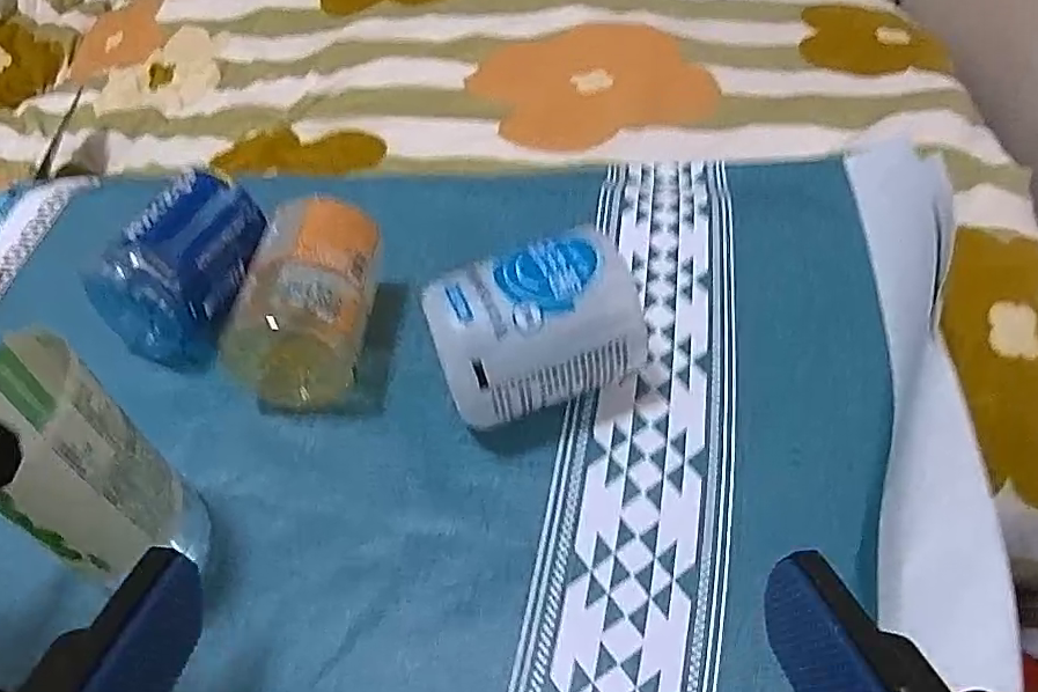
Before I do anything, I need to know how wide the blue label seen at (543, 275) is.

3.7 cm

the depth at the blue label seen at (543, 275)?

25.9 cm

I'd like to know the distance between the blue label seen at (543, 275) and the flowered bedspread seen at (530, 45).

68.0 cm

